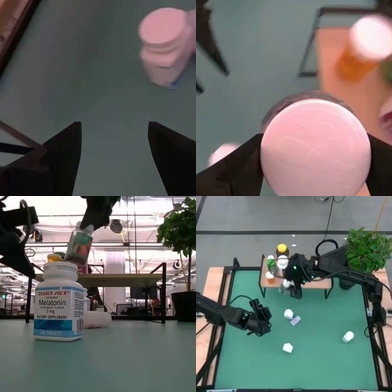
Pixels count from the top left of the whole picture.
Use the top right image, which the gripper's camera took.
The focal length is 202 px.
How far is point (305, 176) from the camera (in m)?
0.09
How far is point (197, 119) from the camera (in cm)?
36.3
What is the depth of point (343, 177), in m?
0.09
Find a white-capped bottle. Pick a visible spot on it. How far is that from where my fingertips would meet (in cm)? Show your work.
Where the fingertips would meet: pixel (310, 140), depth ≈ 10.9 cm
White-capped bottle: pixel (315, 153), depth ≈ 8.6 cm
Ahead = object depth - fingertip depth = 8.6 - 10.9 = -2.3 cm
Right of the fingertips ≈ 0.0 cm
Down from the fingertips ≈ 0.1 cm
Straight-line distance = sqrt(ahead^2 + right^2 + down^2) = sqrt((-2.3)^2 + 0.0^2 + 0.1^2) = 2.3 cm
